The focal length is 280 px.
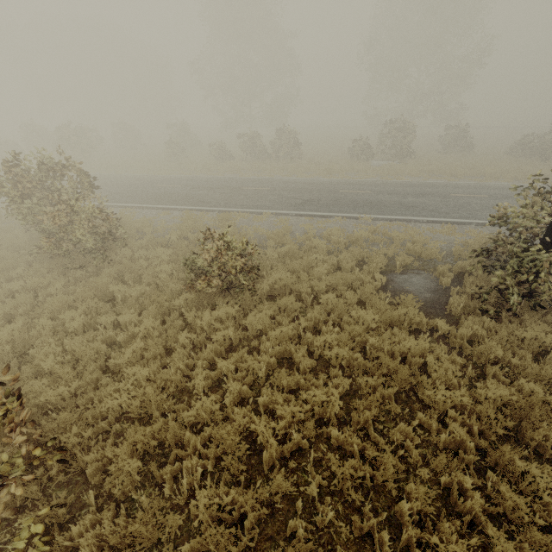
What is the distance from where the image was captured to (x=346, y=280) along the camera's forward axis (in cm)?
819

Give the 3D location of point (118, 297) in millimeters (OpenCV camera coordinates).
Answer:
(-4482, 626, 7859)

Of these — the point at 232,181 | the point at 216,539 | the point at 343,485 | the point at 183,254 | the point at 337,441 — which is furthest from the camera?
the point at 232,181

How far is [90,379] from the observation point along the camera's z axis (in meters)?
5.46

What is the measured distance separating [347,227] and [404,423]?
861 cm

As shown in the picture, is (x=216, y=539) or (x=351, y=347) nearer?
(x=216, y=539)

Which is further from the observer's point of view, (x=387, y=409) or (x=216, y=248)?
(x=216, y=248)

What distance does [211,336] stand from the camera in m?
6.18

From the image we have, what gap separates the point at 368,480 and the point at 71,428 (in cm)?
475

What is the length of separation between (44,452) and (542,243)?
9.75 meters

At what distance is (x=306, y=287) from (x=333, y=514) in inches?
195

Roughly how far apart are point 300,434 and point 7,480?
12.5 ft

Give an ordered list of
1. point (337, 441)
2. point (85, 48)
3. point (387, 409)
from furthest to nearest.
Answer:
point (85, 48) → point (387, 409) → point (337, 441)

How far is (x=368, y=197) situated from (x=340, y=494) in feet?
44.4

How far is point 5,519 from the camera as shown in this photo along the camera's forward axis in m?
3.81

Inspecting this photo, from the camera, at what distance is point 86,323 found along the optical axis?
22.6 feet

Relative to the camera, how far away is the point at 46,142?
31.7 metres

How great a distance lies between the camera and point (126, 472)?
3.98 metres

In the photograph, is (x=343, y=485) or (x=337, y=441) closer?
(x=343, y=485)
